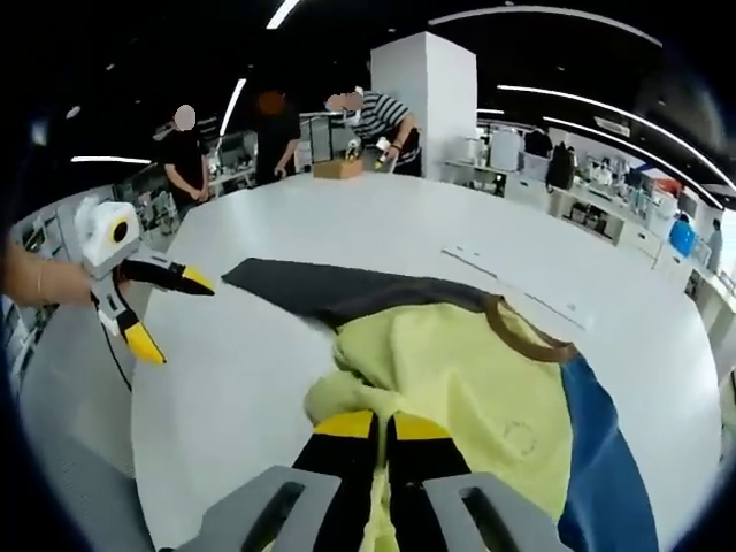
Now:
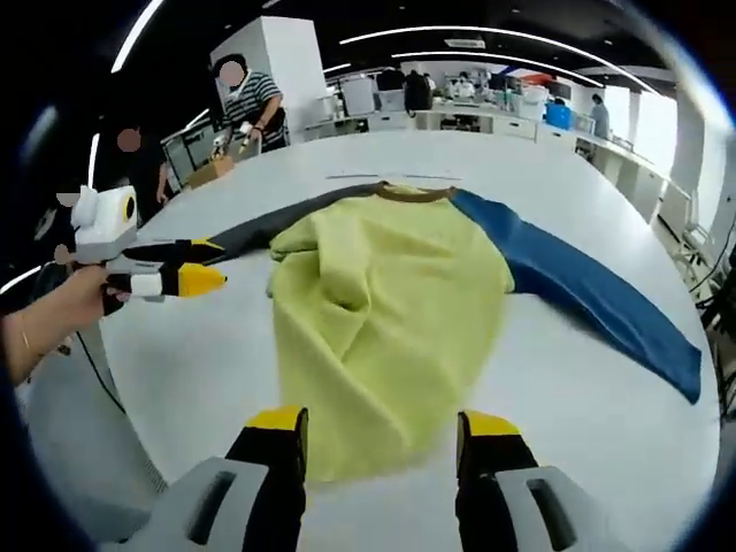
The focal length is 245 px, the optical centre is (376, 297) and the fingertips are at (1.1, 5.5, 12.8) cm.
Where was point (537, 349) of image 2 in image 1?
out of view
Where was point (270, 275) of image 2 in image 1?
[317, 382]
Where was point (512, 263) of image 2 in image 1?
[566, 509]
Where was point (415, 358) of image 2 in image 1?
out of view
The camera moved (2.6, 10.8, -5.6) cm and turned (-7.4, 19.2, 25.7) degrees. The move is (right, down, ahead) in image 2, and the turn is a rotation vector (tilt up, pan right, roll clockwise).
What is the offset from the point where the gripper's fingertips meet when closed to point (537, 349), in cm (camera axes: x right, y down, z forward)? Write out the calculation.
In image 1: out of view, so can't triangulate
Estimated depth ~ 15.3 cm
Right of the camera ~ 12.2 cm
Down from the camera ~ 3.9 cm
Offset = (right, down, depth) - fingertips = (12.2, 3.9, 15.3) - (1.1, 5.5, 12.8) = (11.1, -1.6, 2.5) cm
Between the fingers? no
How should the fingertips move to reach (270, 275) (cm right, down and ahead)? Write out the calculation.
In image 1: (317, 382)
Lens distortion: small
Without the rotation = (317, 382) rotated by (7.4, -19.2, -25.7) degrees = (269, 393)
Parallax in y = 393 - 275 = 118 px
Pixels from centre = 393 - 297 = 96 px
Depth = (focal length * move down - pixels from centre * move ahead) / parallax = (245 * 10.8 - 96 * (-5.6)) / 118 = (2646 - (-537.6)) / 118 = 3183.6 / 118 = 27.0 cm
Right of the camera ~ -12.6 cm
Down from the camera ~ -2.7 cm
Offset = (right, down, depth) - fingertips = (-12.6, -2.7, 27.0) - (1.1, 5.5, 12.8) = (-13.7, -8.2, 14.2) cm
Between the fingers? no
